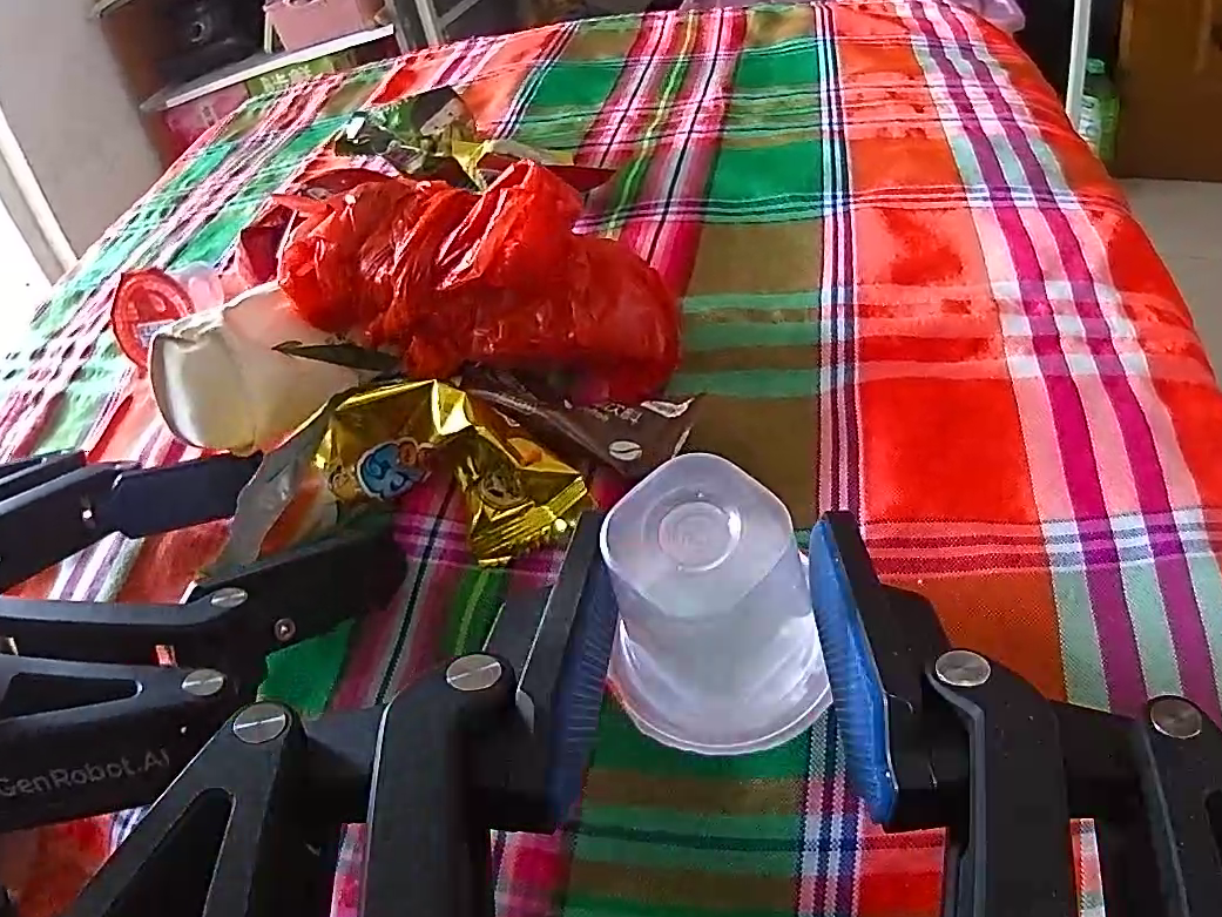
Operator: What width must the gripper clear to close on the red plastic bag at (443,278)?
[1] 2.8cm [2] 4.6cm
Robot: 2
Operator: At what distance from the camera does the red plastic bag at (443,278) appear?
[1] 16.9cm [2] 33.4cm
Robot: 1
